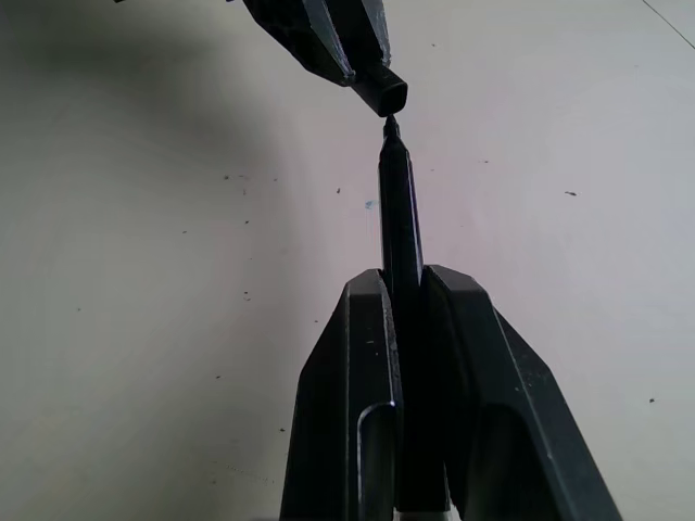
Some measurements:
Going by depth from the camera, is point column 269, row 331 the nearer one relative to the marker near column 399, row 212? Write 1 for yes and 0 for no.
0
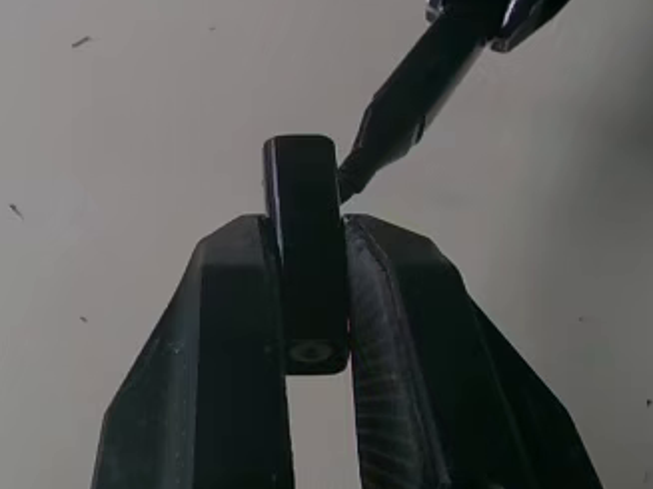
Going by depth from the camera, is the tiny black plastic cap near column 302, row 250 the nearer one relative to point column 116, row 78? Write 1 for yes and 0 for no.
1
